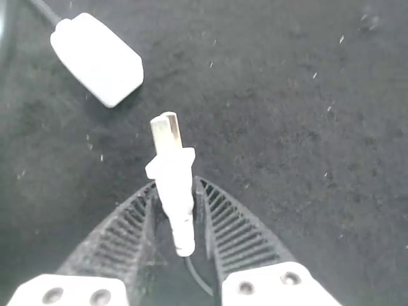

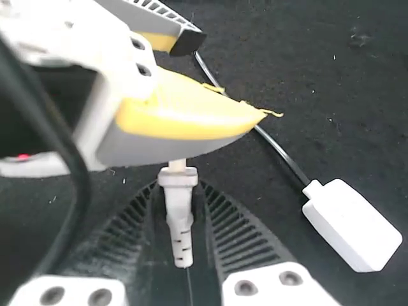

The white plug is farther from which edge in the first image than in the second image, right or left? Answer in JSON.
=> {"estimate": "right"}
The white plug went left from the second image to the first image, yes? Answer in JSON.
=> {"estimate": "yes"}
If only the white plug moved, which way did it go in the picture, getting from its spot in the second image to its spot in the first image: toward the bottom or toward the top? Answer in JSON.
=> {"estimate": "toward the top"}
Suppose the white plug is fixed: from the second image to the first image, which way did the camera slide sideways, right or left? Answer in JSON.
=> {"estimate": "right"}
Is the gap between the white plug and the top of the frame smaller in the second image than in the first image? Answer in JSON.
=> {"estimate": "no"}
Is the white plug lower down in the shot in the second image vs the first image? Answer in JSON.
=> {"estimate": "yes"}
